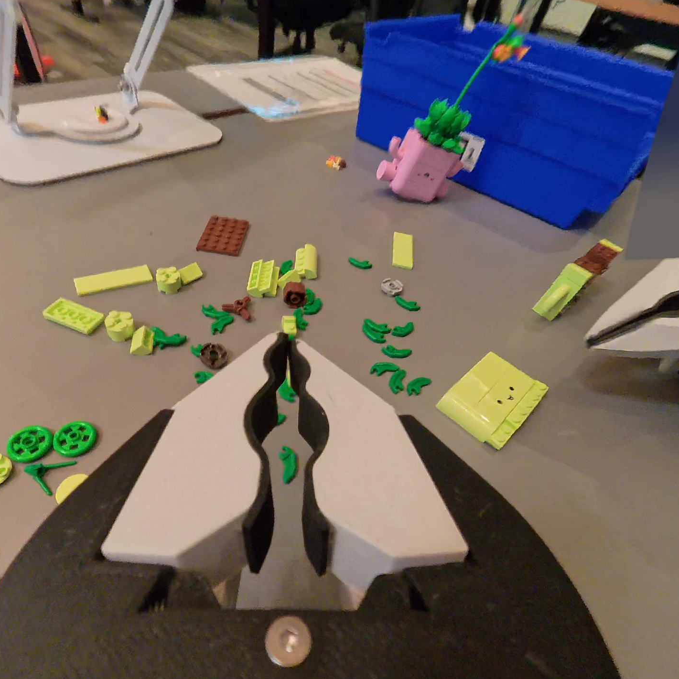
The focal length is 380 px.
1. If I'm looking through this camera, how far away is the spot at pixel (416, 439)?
89 millimeters
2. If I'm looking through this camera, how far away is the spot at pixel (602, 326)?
214 millimeters
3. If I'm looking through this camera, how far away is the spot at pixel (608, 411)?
258 millimeters
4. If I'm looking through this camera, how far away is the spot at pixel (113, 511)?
64 millimeters
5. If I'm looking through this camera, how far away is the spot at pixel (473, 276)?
340 millimeters
